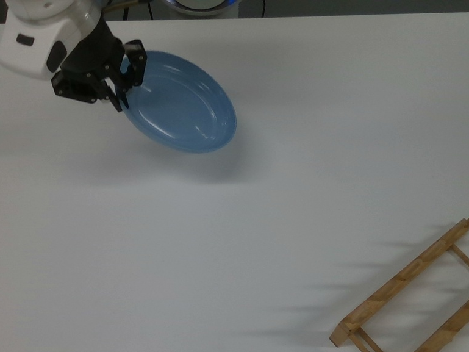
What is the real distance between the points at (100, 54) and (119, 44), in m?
0.054
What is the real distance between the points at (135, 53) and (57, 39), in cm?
14.4
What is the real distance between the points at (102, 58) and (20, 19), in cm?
10.2
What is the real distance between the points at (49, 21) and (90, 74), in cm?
12.4
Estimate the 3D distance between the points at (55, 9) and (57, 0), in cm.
0.9
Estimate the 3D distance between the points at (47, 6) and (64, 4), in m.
0.018
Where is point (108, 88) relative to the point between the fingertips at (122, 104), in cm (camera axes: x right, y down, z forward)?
-1.2, -1.4, -3.6
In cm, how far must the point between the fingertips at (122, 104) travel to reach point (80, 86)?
7.8
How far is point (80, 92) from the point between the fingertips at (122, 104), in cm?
8.0
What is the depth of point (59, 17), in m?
0.566
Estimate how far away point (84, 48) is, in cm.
62.5
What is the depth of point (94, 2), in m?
0.595
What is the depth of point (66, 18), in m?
0.569
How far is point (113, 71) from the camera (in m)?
0.699
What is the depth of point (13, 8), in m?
0.563
